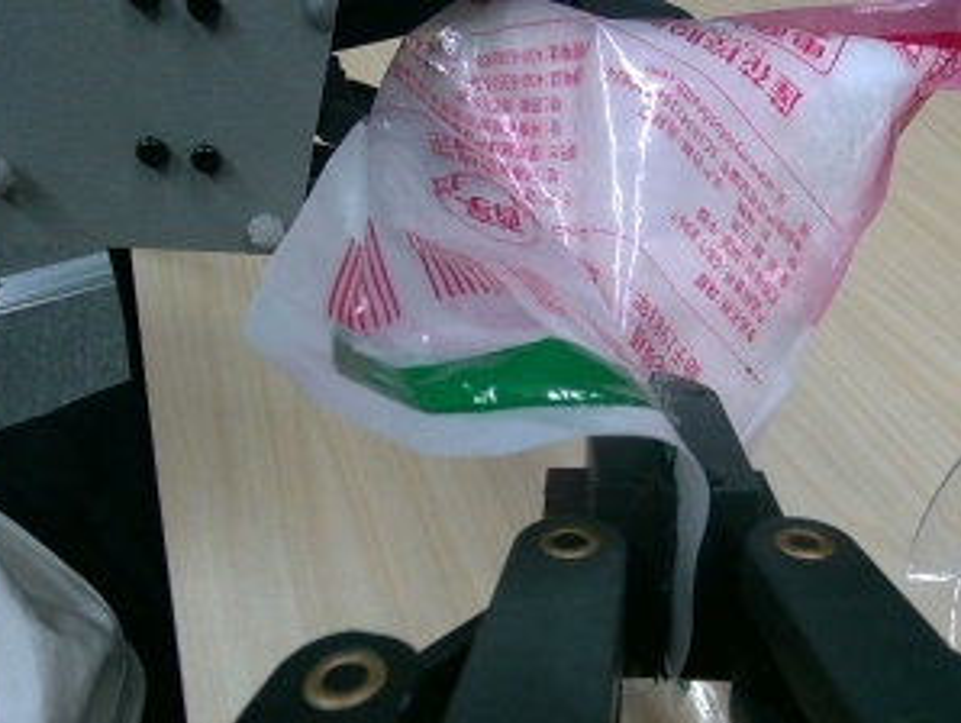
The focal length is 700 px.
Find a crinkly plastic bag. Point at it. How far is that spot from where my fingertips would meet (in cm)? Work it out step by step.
Where the fingertips would meet: at (641, 427), depth ≈ 11.2 cm
Crinkly plastic bag: at (598, 195), depth ≈ 14.1 cm
Ahead = object depth - fingertip depth = 14.1 - 11.2 = 2.9 cm
Right of the fingertips ≈ -0.6 cm
Down from the fingertips ≈ -4.5 cm
Total distance = √(ahead² + right² + down²) = √(2.9² + (-0.6)² + (-4.5)²) = 5.4 cm
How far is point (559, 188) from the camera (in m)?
0.141
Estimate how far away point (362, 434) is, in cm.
31.7
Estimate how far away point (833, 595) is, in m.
0.066
